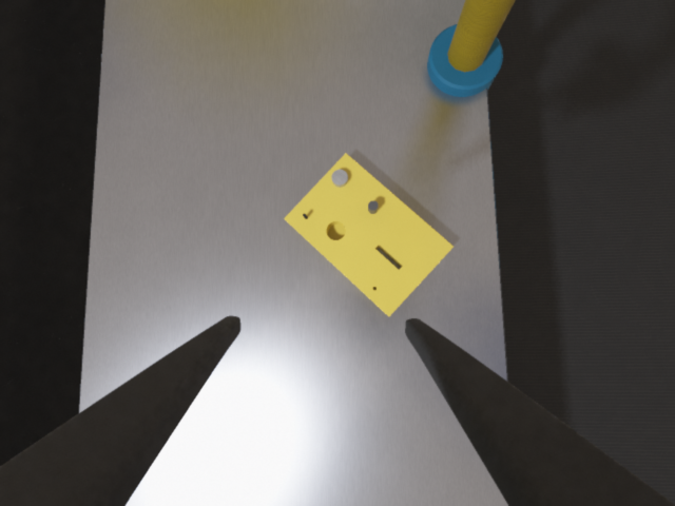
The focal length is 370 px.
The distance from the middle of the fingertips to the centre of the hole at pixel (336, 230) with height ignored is 93 mm.
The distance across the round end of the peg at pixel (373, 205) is 12 mm.
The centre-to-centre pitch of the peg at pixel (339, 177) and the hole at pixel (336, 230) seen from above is 63 mm.
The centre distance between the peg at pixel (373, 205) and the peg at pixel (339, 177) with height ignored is 54 mm.
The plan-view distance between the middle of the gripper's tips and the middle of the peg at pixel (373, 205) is 119 mm.
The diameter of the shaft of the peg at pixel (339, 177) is 19 mm.
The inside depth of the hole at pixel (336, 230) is 18 mm.
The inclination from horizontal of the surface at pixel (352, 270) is 0°.
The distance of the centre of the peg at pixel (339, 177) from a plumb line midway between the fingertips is 154 mm.
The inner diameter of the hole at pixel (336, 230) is 23 mm.
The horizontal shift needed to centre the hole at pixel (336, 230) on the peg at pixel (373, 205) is 51 mm.
